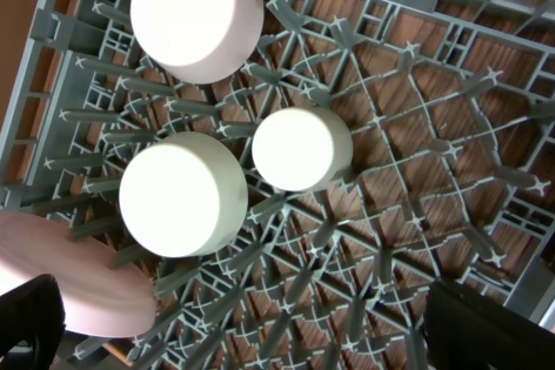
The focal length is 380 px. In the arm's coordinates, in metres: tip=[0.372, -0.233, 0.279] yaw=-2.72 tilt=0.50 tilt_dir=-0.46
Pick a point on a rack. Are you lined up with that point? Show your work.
Rack: pixel (434, 123)
Where the gripper would land: (341, 181)
Offset right in the image ≈ 0.077 m
Offset up in the image ≈ 0.052 m
Image right, in the arm's axes = (cos(yaw), sin(yaw)) = (cos(-2.72), sin(-2.72)) = (-0.912, -0.409)
Image up, in the arm's axes = (-sin(yaw), cos(yaw)) = (0.409, -0.912)
Move = offset right · image right + offset up · image up = 0.077 · (-0.912, -0.409) + 0.052 · (0.409, -0.912) = (-0.049, -0.079) m
Goal = tip + move = (0.372, -0.233) + (-0.049, -0.079) = (0.323, -0.312) m
Length of the move = √((-0.049)² + (-0.079)²) = 0.093 m
Lined up (within 0.02 m)? 0.093 ≥ 0.02, so no
